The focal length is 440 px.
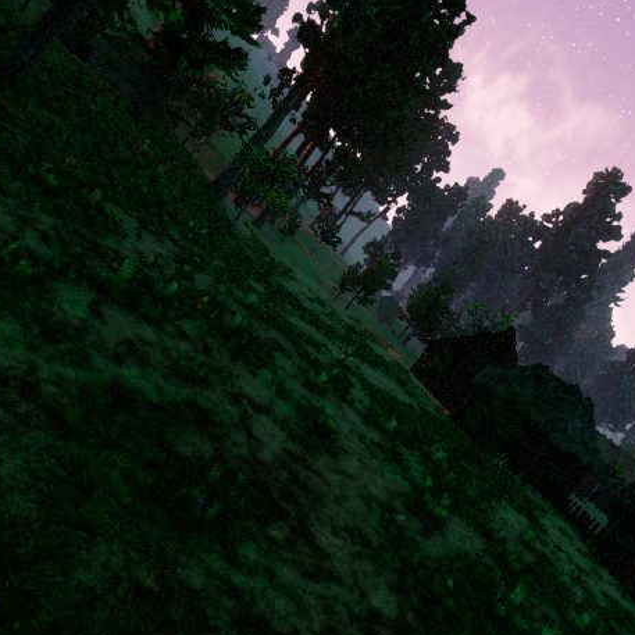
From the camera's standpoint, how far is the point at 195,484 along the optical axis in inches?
191

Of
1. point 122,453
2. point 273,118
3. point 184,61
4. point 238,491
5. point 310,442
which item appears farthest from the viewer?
point 273,118

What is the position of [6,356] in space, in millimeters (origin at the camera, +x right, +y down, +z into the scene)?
(-3158, 409, 4928)

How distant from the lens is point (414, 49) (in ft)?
135

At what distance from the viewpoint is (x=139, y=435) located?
17.1 feet

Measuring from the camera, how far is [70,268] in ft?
26.4

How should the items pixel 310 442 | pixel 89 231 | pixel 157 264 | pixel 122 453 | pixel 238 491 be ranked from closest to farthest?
1. pixel 122 453
2. pixel 238 491
3. pixel 310 442
4. pixel 89 231
5. pixel 157 264

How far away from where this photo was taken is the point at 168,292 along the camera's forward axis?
9827mm

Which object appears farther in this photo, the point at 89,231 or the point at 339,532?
the point at 89,231

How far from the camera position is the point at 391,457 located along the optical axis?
10.6m

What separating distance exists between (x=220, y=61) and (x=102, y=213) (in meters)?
14.2

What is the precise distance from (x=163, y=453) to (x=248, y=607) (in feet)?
6.22

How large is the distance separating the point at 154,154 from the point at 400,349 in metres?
31.2

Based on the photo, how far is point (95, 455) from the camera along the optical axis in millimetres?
4223

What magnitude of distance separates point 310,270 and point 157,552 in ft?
156

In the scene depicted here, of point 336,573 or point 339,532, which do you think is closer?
point 336,573

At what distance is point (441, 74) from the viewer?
66.7 m

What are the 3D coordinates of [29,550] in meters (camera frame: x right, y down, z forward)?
(-1.78, 1.46, 2.94)

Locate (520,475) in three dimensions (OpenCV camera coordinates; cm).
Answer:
(1044, 813, 2157)

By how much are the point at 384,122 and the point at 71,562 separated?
42966 mm

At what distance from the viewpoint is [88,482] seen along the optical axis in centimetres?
393

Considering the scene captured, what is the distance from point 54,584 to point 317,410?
7381mm

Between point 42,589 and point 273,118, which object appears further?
point 273,118
